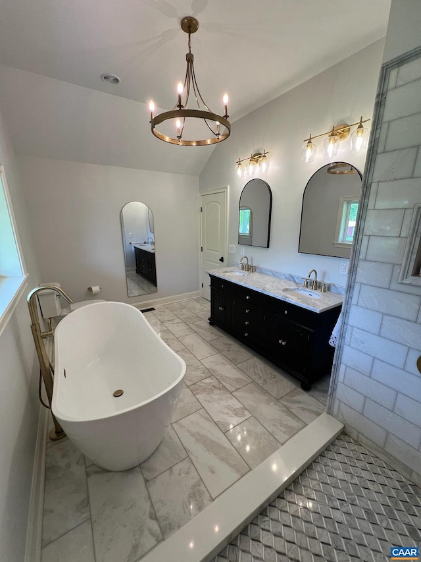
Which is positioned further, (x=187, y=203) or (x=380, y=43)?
(x=187, y=203)

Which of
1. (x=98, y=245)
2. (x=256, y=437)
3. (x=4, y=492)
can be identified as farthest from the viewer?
(x=98, y=245)

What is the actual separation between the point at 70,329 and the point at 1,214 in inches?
46.1

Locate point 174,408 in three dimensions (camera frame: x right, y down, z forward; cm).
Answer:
(-22, 78, 135)

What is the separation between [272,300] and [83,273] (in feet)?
9.66

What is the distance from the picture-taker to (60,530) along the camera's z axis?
1.17m

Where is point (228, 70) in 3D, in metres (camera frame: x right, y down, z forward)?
(0.17, -1.95, 2.05)

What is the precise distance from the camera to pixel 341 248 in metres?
2.18

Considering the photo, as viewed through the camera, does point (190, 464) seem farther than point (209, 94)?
No

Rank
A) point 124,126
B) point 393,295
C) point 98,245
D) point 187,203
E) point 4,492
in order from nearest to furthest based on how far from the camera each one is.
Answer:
point 4,492, point 393,295, point 124,126, point 98,245, point 187,203

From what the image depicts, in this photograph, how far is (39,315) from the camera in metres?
2.86

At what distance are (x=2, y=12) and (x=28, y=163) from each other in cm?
183

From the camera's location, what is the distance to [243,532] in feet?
3.88

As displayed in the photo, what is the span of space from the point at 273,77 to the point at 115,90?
1659mm

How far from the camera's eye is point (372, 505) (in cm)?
127

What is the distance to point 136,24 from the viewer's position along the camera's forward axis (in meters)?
1.56

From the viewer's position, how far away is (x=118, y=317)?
255cm

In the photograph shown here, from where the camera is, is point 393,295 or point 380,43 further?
point 380,43

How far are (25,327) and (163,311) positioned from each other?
2.27 m

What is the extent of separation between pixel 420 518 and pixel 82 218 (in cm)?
438

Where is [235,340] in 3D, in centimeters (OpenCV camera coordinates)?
(33, 81, 300)

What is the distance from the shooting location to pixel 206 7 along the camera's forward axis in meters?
1.45

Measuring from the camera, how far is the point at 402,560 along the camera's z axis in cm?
106
